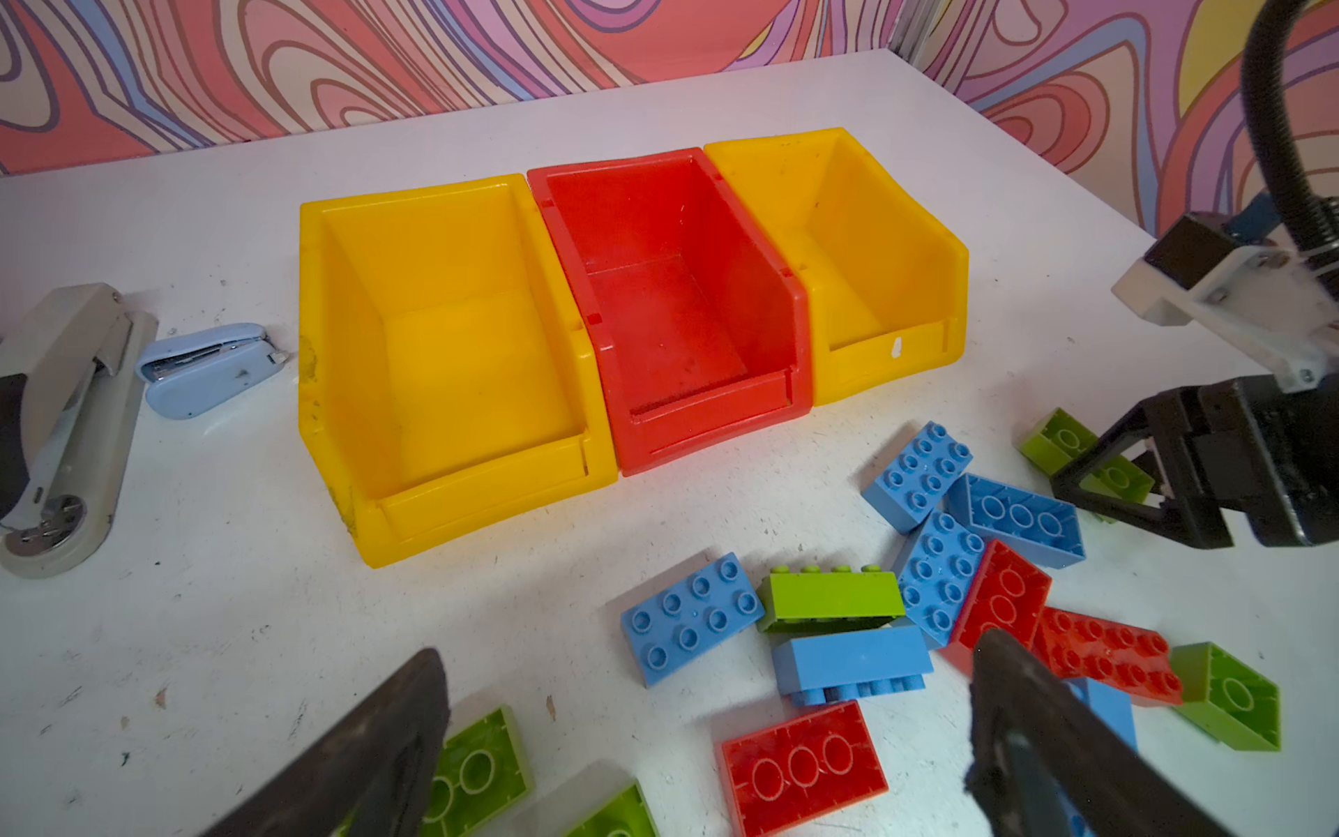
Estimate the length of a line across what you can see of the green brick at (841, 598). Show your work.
Actual span: about 6.7 cm
Opposite edges: (761, 600), (901, 598)
Span in pixels = sqrt((901 - 761)^2 + (600 - 598)^2) = 140 px
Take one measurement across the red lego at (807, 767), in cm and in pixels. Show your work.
Actual span: about 6.7 cm
Opposite edges: (727, 796), (872, 745)
Span in pixels = sqrt((872 - 727)^2 + (796 - 745)^2) = 154 px
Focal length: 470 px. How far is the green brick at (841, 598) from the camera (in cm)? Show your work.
Depth = focal length * actual span / span in pixels = 470 * 6.7 / 140 = 22.5 cm
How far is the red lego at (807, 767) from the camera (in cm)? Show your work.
Depth = focal length * actual span / span in pixels = 470 * 6.7 / 154 = 20.4 cm
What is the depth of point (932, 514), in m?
0.264
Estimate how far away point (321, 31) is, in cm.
40.5
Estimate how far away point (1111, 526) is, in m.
0.295
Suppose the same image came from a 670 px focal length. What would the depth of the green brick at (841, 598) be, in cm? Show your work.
Depth = focal length * actual span / span in pixels = 670 * 6.7 / 140 = 32.1 cm
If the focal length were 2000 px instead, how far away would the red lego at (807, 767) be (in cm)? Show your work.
Depth = focal length * actual span / span in pixels = 2000 * 6.7 / 154 = 87.0 cm
